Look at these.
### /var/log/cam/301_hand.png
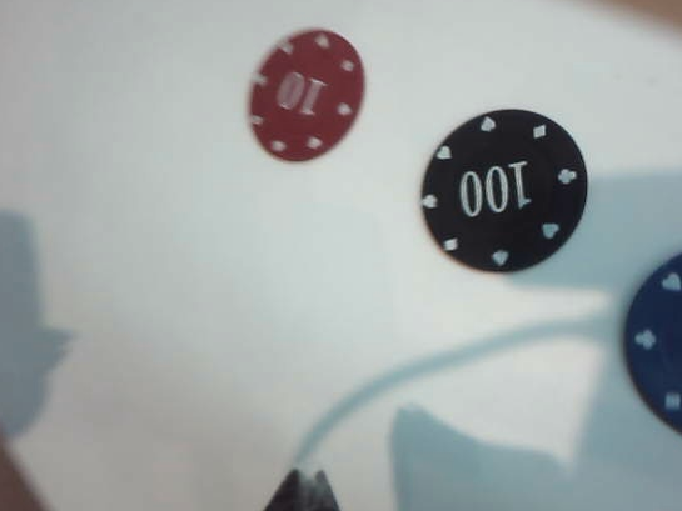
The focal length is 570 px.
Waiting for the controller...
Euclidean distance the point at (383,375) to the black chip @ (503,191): 0.053 m
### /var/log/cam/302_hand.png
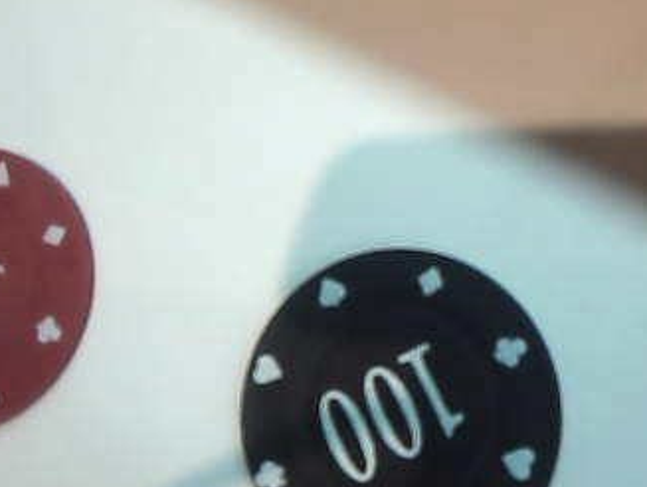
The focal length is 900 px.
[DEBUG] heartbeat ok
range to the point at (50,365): 0.121 m
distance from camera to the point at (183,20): 0.123 m
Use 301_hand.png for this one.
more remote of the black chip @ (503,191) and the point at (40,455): the point at (40,455)
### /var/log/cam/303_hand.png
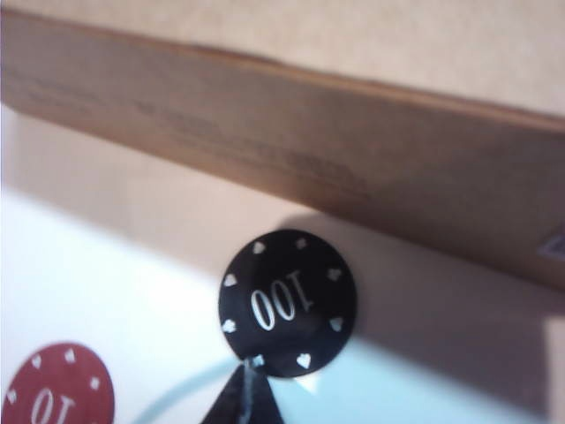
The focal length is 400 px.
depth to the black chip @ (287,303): 0.107 m
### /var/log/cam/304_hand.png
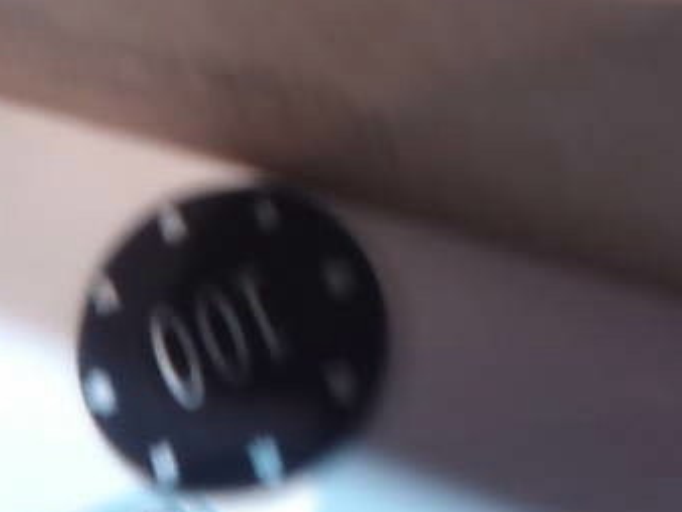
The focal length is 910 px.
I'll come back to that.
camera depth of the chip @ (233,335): 0.110 m
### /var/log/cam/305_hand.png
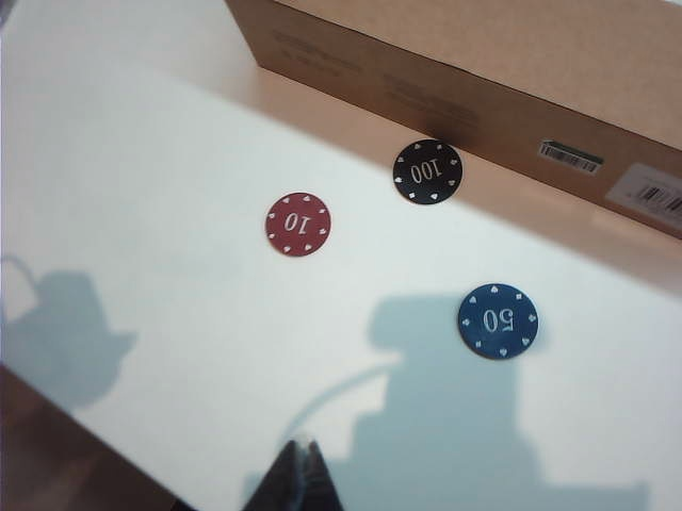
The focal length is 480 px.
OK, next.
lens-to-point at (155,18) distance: 0.331 m
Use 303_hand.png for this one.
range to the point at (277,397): 0.102 m
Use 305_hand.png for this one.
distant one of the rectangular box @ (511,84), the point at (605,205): the point at (605,205)
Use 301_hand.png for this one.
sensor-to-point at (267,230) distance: 0.164 m
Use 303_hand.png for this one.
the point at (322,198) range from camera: 0.097 m
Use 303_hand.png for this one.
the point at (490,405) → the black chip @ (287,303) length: 0.052 m
